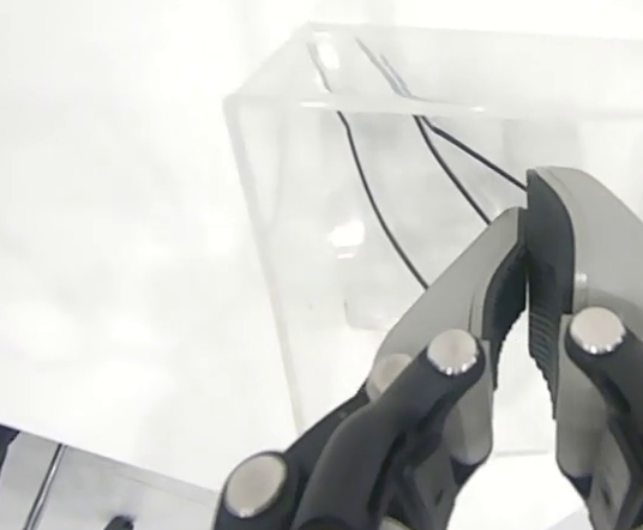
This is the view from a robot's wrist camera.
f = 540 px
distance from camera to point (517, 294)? approximately 4.1 in
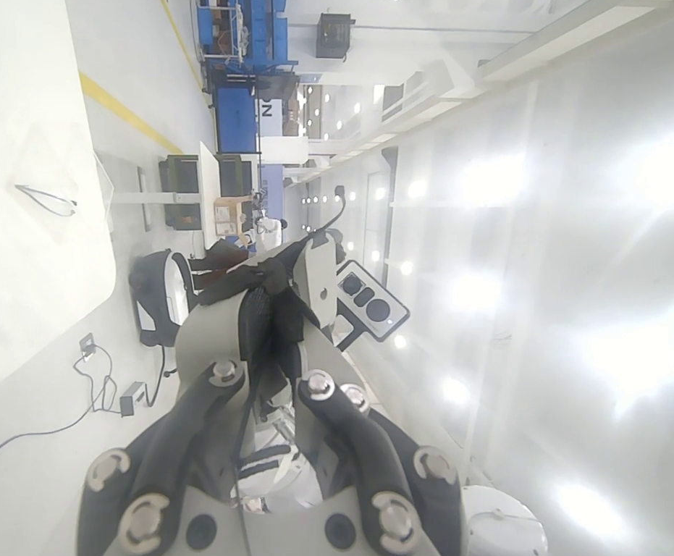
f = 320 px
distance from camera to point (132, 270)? approximately 78.2 in
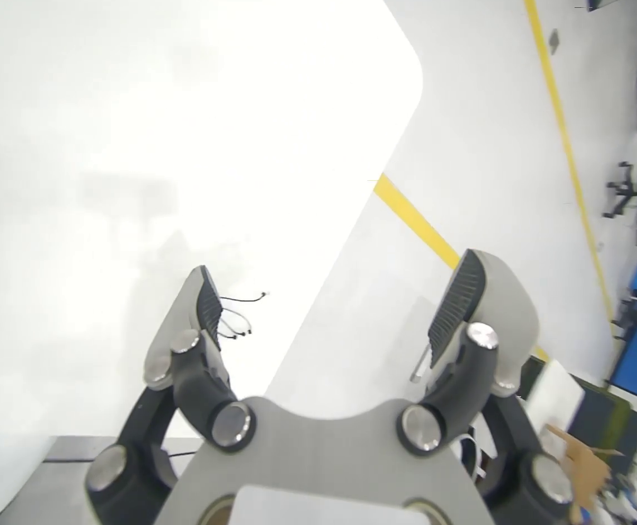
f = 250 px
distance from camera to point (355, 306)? approximately 51.0 in
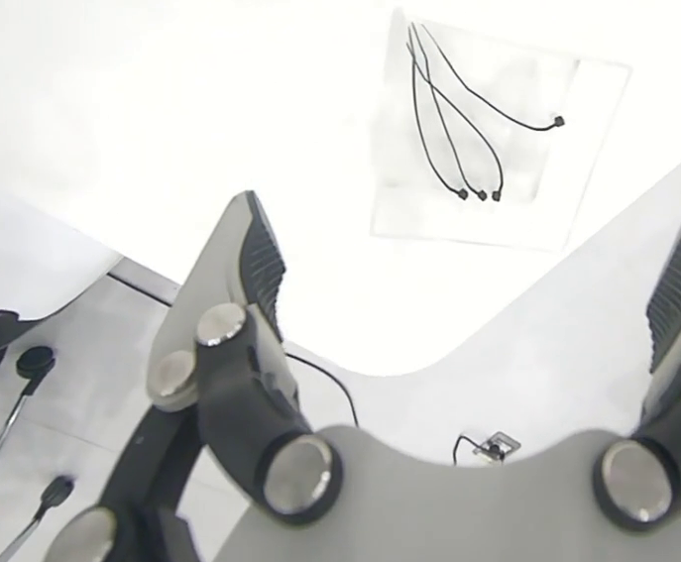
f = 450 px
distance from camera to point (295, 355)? approximately 50.7 in
